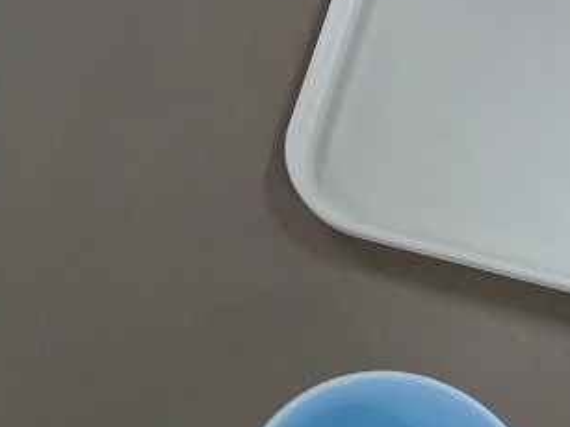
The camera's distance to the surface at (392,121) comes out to 0.33 meters.
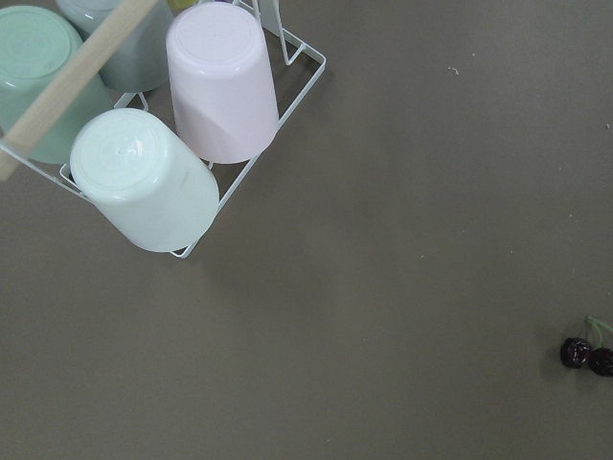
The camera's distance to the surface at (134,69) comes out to 0.30 meters.
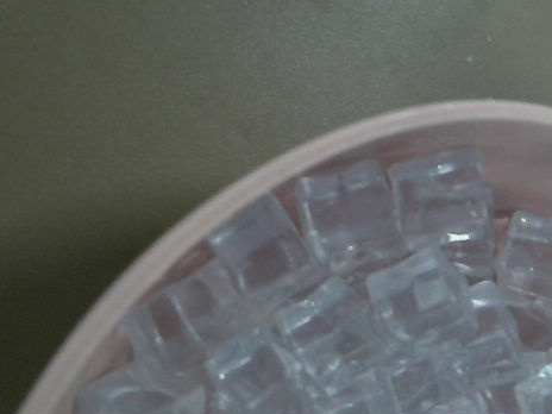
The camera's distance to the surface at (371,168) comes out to 0.18 meters.
